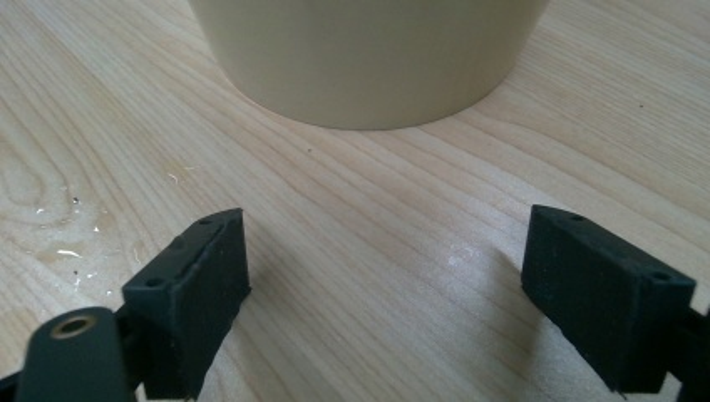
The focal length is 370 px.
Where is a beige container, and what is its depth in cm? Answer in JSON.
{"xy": [380, 64], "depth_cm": 10.4}
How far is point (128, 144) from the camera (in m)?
0.126
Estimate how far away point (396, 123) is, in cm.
12.6
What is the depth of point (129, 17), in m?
0.160
